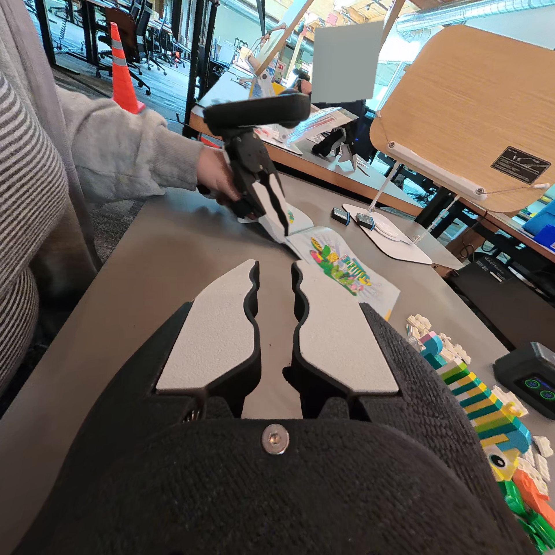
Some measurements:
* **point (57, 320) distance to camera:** 288 millimetres
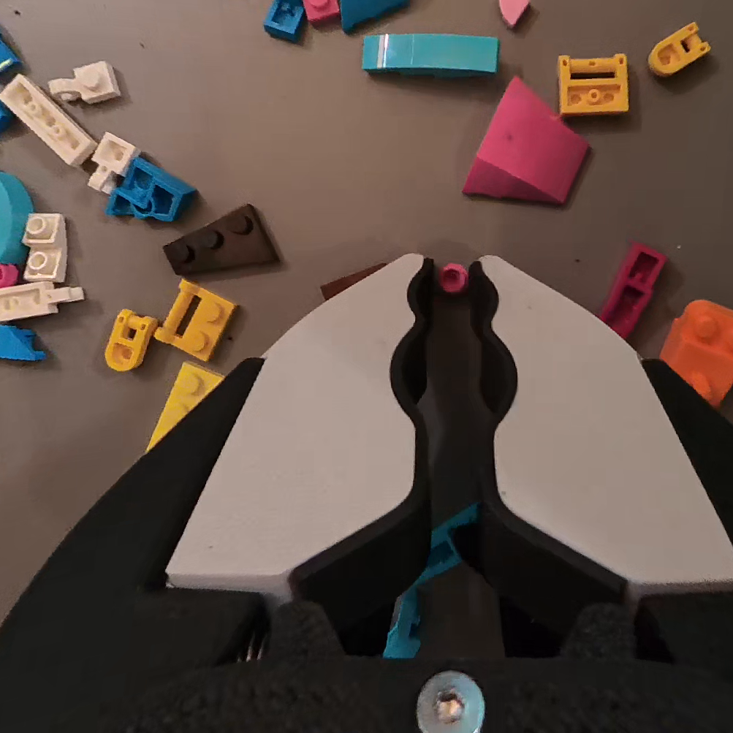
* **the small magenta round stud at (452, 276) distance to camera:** 143 millimetres
